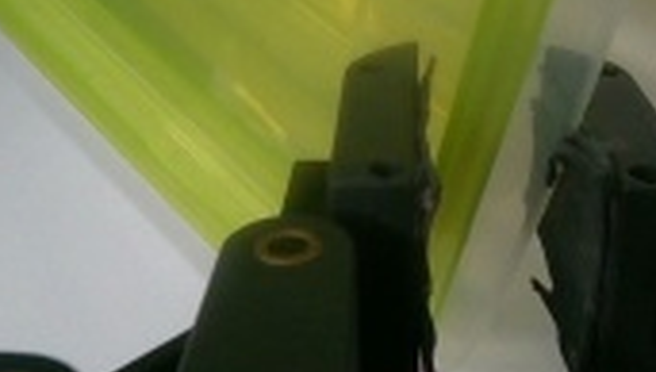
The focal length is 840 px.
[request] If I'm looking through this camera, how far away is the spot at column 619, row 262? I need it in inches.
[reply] Depth: 2.9 in.
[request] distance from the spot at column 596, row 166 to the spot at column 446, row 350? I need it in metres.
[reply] 0.075 m or so.
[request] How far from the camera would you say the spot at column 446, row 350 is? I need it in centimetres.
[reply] That's 14.7 cm.
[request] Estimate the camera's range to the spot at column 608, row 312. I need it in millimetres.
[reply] Roughly 77 mm.
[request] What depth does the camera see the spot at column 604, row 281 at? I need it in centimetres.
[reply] The spot at column 604, row 281 sits about 7.7 cm away.
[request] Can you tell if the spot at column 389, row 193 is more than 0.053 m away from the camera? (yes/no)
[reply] Yes.
